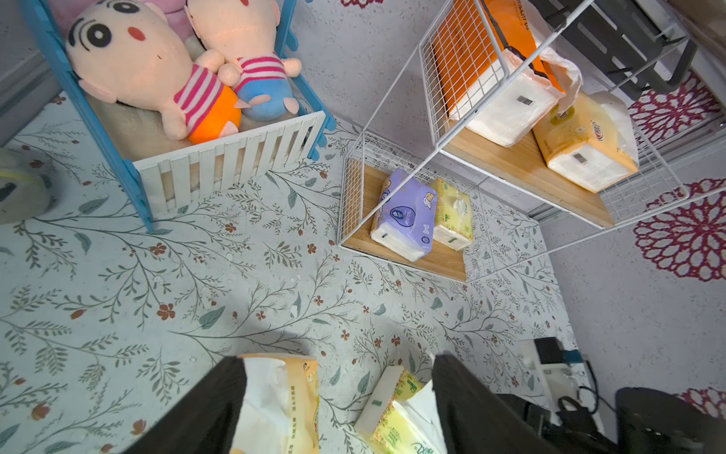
If the purple tissue pack near (402, 227) were turned to face the crib near (172, 178), would it be facing to the left or right in the photo? left
Sweeping the crib near (172, 178) farther from the purple tissue pack near (402, 227): fingers go on which side of the crib near (172, 178), right or left, in the camera view? right
